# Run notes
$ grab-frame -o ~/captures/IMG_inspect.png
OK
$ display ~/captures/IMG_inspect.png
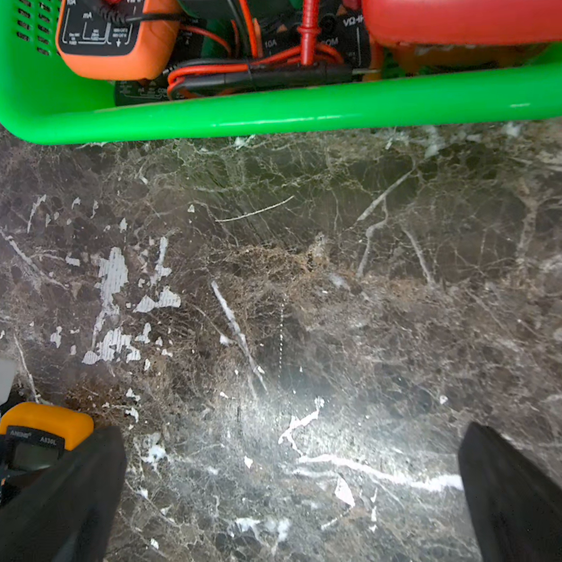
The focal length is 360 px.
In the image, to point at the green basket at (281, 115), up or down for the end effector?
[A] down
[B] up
[B]
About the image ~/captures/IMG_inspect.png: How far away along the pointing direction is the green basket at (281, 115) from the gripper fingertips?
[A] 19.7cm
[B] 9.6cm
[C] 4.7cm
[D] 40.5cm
[B]
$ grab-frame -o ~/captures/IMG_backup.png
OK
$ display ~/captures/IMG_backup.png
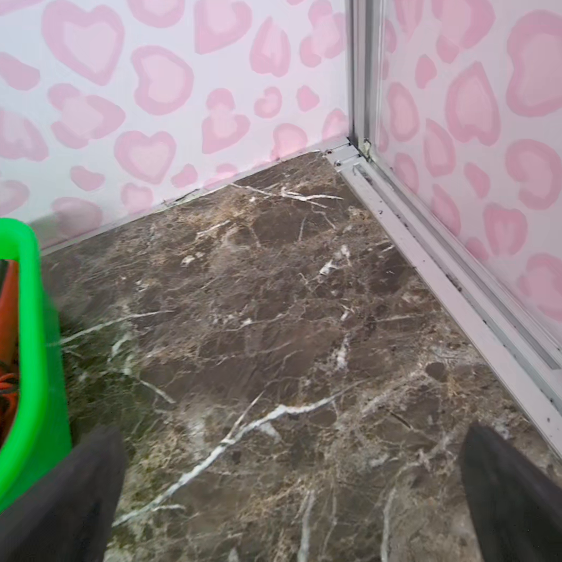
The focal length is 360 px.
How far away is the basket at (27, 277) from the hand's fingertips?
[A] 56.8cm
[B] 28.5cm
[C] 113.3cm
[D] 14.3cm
[B]
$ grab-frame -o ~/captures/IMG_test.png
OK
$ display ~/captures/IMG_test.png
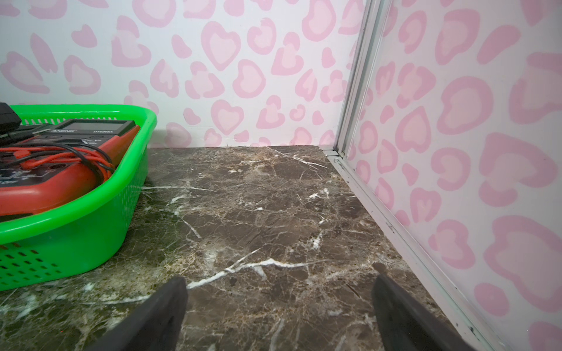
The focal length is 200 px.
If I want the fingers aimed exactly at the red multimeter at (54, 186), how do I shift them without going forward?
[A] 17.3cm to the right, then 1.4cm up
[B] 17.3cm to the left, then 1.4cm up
[B]
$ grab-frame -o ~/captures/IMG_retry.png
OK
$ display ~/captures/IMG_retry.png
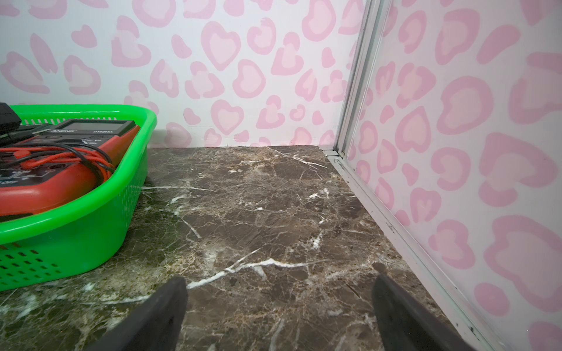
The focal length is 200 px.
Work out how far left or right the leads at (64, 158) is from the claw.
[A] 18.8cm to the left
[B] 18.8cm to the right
[A]
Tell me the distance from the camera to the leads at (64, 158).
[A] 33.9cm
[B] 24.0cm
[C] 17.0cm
[C]
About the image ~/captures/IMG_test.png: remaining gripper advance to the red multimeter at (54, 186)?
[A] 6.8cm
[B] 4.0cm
[A]
